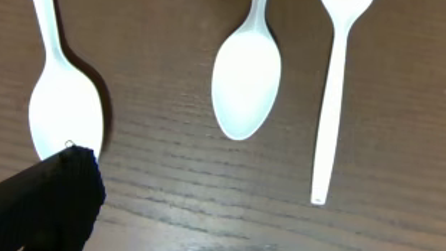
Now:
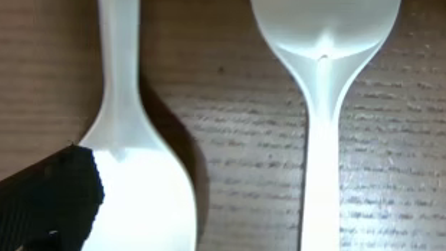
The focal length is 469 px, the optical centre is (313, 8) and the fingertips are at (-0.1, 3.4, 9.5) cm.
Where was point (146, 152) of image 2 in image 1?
[263, 38]
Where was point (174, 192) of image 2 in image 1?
[272, 60]
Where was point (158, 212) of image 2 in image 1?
[263, 69]
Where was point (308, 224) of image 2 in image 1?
[328, 89]
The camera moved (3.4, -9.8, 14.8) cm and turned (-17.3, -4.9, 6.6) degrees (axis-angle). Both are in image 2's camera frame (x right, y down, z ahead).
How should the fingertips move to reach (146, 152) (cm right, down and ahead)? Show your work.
In image 1: (263, 38)
Lens distortion: small
With the camera's turn undone = (263, 38) rotated by (17.3, 4.9, -6.6) degrees = (298, -102)
Shift in y = -102 − 152 = -254 px
Pixels from centre = -102 − 8 = -110 px
Depth = (focal length × move down − pixels from centre × move ahead) ÷ shift = (469 × (-9.8) − (-110) × 14.8) ÷ (-254) = (-4596.2 − (-1628)) ÷ (-254) = -2968.2 ÷ (-254) = 11.7 cm
Right of the camera = (x − centre x) × depth ÷ focal length = (146 − 313) × 11.7 ÷ 469 = -4.2 cm
Down from the camera = (y − centre y) × depth ÷ focal length = (152 − 8) × 11.7 ÷ 469 = 3.6 cm
Offset = (right, down, depth) − fingertips = (-4.2, 3.6, 11.7) − (-0.1, 3.4, 9.5) = (-4.1, 0.2, 2.2) cm
Between the fingers? no
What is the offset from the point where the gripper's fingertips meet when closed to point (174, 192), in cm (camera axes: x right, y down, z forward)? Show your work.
In image 1: (272, 60)
Lens distortion: small
With the camera's turn undone = (272, 60) rotated by (17.3, 4.9, -6.6) degrees = (310, -81)
Shift in y = -81 − 192 = -273 px
Pixels from centre = -81 − 8 = -89 px
Depth = (focal length × move down − pixels from centre × move ahead) ÷ shift = (469 × (-9.8) − (-89) × 14.8) ÷ (-273) = (-4596.2 − (-1317.2)) ÷ (-273) = -3279 ÷ (-273) = 12.0 cm
Right of the camera = (x − centre x) × depth ÷ focal length = (174 − 313) × 12.0 ÷ 469 = -3.6 cm
Down from the camera = (y − centre y) × depth ÷ focal length = (192 − 8) × 12.0 ÷ 469 = 4.7 cm
Offset = (right, down, depth) − fingertips = (-3.6, 4.7, 12.0) − (-0.1, 3.4, 9.5) = (-3.5, 1.3, 2.5) cm
Between the fingers? no
